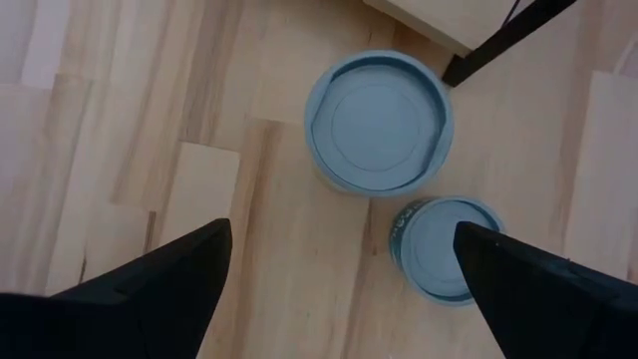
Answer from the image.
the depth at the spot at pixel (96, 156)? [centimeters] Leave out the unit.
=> 22.2
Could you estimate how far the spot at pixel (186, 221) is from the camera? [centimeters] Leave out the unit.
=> 22.2
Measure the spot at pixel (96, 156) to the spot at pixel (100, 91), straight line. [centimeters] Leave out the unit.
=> 4.6
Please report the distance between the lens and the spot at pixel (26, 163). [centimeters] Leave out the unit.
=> 22.1
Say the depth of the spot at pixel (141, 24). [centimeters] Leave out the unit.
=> 22.6
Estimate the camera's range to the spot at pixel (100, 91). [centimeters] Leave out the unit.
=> 22.4
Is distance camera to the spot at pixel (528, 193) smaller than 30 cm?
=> Yep.
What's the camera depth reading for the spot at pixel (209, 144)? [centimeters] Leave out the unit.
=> 22.4
